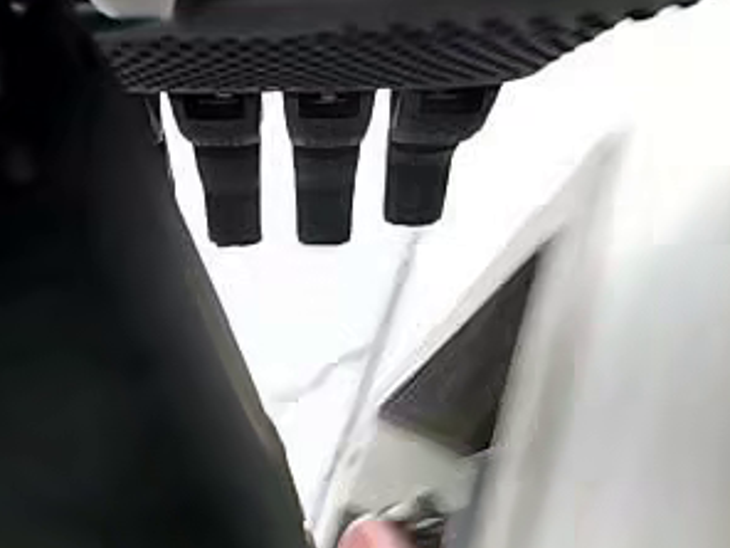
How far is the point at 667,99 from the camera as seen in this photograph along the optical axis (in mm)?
168

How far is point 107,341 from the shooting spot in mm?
52

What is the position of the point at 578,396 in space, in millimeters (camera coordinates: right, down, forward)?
(42, 24, 154)

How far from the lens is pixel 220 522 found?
0.06 metres

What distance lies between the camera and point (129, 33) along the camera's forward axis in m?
0.06

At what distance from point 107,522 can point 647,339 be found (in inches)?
4.13

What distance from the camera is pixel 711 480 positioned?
10.5cm

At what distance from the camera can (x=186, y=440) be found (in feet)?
0.19

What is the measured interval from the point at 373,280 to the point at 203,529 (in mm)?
617

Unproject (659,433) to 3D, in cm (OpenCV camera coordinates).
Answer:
(4.5, 2.5, 12.0)

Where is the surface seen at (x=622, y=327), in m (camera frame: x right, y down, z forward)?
(0.048, 0.010, 0.148)

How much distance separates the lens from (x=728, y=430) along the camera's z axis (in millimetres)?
105

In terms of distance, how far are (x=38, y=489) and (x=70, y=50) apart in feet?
0.10

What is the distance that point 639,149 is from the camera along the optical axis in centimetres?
17.5

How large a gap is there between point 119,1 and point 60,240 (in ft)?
0.06

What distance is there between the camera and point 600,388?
0.476ft

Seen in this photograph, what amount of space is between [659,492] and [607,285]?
0.06 meters

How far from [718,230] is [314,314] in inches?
21.39
